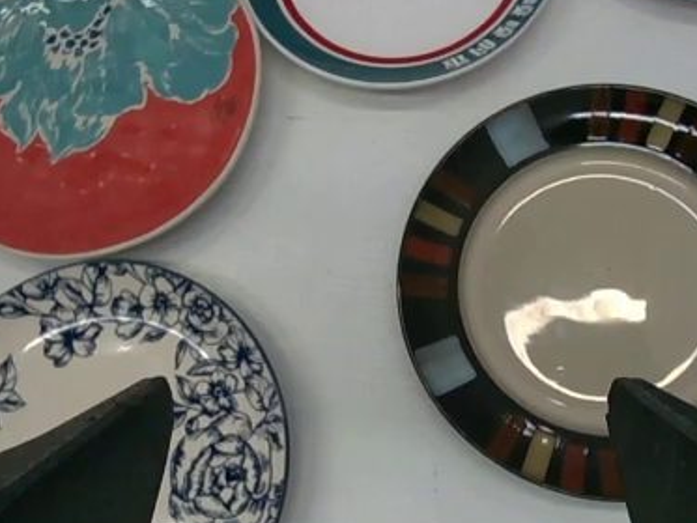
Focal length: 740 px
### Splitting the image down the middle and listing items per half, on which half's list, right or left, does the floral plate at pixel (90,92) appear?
Left

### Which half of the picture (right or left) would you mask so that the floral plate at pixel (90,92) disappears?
Left

